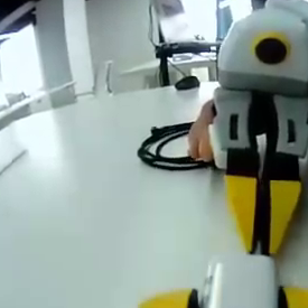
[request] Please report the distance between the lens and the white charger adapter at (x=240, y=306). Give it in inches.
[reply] 2.9 in
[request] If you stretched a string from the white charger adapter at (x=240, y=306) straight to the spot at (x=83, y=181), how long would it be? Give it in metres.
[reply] 0.258 m
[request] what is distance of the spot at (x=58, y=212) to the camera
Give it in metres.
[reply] 0.246 m
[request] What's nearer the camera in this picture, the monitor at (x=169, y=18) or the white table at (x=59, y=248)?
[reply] the white table
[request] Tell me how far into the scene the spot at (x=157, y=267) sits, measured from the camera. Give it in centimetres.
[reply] 15.2 cm
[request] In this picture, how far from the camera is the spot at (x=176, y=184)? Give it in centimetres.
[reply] 24.1 cm
